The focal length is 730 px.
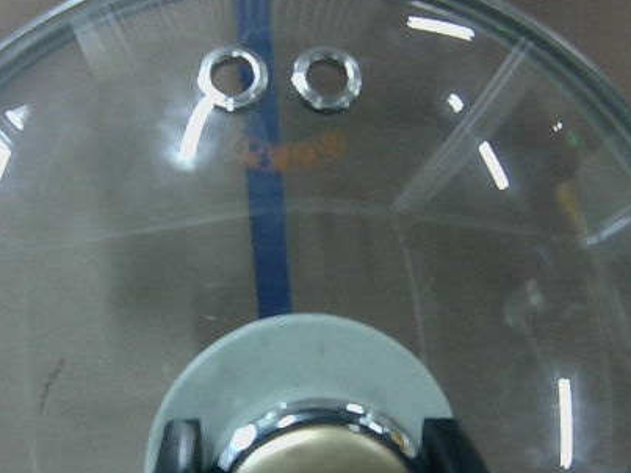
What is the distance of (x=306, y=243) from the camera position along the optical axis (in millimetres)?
220

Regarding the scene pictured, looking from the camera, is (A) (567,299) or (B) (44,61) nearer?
(B) (44,61)

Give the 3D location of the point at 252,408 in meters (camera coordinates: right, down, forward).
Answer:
(-0.013, 0.036, 0.151)

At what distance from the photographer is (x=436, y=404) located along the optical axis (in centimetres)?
16.4

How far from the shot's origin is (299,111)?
0.720 feet

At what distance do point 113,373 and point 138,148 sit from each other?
0.068 metres

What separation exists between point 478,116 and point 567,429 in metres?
0.102

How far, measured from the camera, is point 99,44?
21.0cm

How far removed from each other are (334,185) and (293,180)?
12 mm

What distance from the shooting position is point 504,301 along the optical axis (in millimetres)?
231

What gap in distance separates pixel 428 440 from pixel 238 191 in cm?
10.3

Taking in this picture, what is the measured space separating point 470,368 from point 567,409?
0.035 m

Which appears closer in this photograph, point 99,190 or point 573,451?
point 99,190

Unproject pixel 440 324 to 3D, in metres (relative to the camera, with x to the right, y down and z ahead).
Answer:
(0.038, 0.027, 0.227)

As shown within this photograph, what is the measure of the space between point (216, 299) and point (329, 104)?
67 millimetres

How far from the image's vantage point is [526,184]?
0.230 m

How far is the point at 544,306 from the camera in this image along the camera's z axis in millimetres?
234

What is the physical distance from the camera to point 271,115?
0.218 metres

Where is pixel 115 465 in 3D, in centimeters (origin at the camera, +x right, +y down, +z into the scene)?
(-6.2, 7.1, 21.8)

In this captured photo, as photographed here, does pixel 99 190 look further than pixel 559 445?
No

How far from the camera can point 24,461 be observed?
0.214 metres
